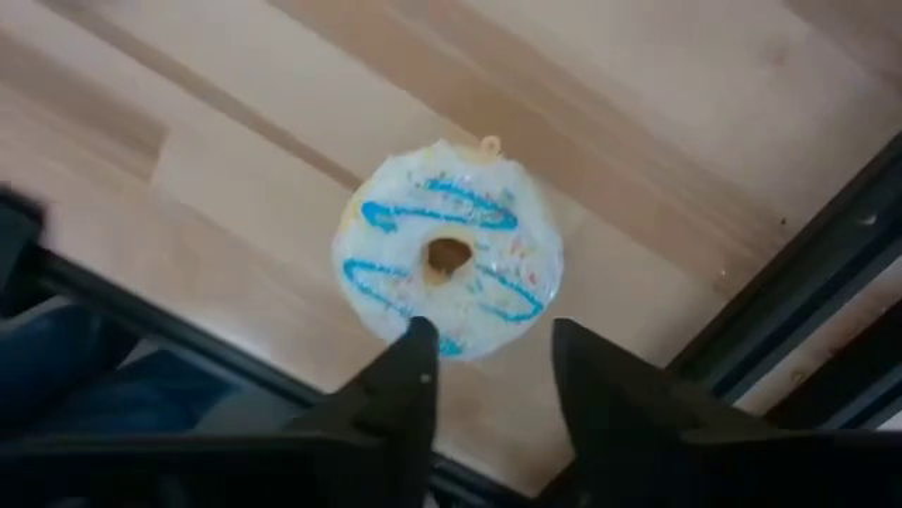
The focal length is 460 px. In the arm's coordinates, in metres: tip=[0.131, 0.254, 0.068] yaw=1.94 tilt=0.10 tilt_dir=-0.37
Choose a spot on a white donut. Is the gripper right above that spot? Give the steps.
White donut: pixel (446, 191)
Going straight down, the gripper lands at: (497, 265)
Offset right in the image ≈ -0.015 m
Offset up in the image ≈ 0.024 m
Image right, in the arm's axes = (cos(yaw), sin(yaw)) = (cos(1.94), sin(1.94)) = (-0.361, 0.933)
Image up, in the arm's axes = (-sin(yaw), cos(yaw)) = (-0.933, -0.361)
Move = offset right * image right + offset up * image up = -0.015 * (-0.361, 0.933) + 0.024 * (-0.933, -0.361) = (-0.017, -0.023) m
Goal = tip + move = (0.131, 0.254) + (-0.017, -0.023) = (0.114, 0.231) m
Distance to move = sqrt((-0.017)^2 + (-0.023)^2) = 0.029 m
Lined up (within 0.02 m)? 0.029 >= 0.02, so no
